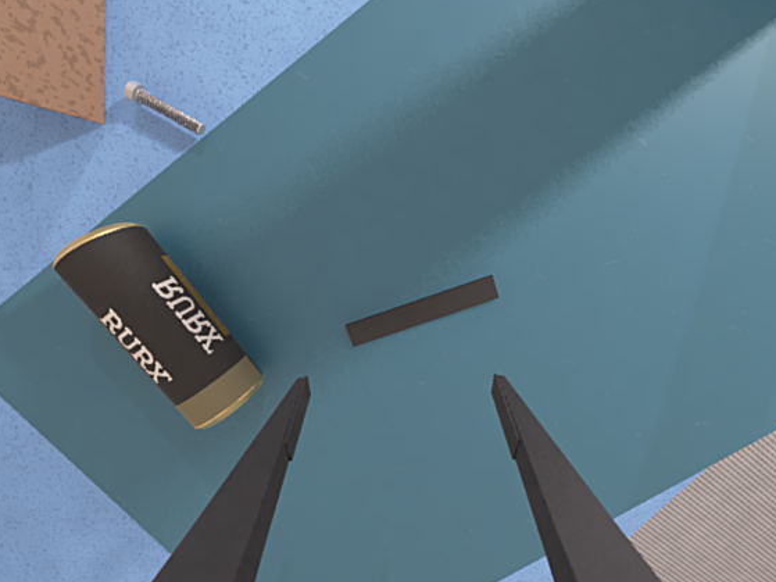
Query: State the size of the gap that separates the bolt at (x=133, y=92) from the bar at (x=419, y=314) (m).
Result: 0.157m
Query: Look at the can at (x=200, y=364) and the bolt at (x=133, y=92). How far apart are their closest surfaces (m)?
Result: 0.068m
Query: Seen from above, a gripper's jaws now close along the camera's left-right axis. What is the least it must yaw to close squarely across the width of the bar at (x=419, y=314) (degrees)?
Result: 70°
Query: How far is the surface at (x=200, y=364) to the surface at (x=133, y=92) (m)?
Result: 0.171m
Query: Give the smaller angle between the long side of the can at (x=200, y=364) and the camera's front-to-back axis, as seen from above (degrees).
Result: 34°
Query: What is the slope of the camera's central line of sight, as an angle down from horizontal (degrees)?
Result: 78°
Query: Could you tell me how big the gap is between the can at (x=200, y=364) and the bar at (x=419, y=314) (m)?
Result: 0.067m
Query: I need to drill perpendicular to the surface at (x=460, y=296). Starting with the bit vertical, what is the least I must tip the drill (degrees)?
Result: 1°
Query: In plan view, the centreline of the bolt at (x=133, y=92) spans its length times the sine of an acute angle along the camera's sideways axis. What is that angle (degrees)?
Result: 62°
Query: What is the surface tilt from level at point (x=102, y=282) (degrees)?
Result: 10°
